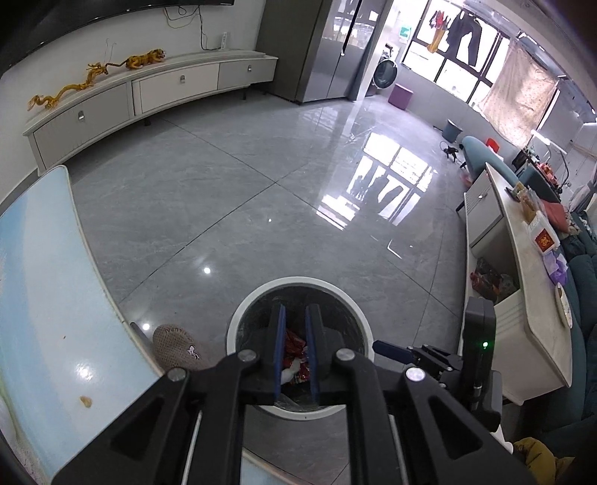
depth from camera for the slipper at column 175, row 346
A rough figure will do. Roughly 49 centimeters.
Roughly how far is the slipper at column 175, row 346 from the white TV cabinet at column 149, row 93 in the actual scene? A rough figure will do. Roughly 126 centimeters.
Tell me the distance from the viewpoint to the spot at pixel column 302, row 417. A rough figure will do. Roughly 27 centimeters.
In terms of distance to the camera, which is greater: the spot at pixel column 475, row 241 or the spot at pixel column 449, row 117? The spot at pixel column 449, row 117.
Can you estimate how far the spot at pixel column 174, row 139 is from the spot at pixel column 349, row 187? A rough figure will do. Roughly 97 centimeters.
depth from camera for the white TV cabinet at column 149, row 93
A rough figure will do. Roughly 83 centimeters.
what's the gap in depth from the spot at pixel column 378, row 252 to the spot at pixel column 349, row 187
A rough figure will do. Roughly 20 centimeters.
